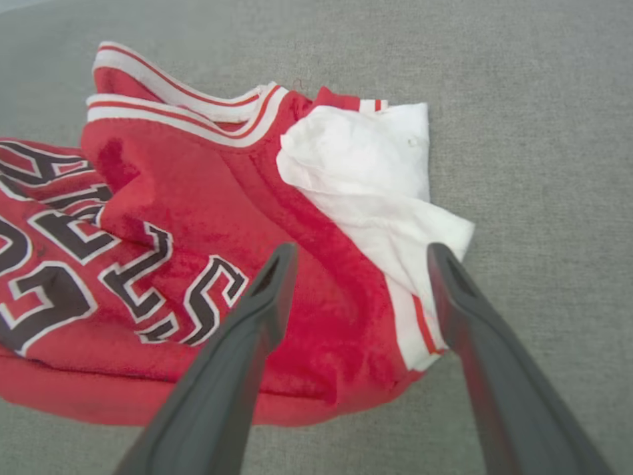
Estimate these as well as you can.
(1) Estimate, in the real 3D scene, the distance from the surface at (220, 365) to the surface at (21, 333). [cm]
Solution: 11.9
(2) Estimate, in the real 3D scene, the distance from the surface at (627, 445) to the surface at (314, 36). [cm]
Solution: 30.1
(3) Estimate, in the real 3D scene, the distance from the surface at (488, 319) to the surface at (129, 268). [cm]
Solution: 14.7
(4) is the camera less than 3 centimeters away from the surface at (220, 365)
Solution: nope
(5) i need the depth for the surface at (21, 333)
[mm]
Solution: 138
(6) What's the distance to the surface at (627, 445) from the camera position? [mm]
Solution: 111
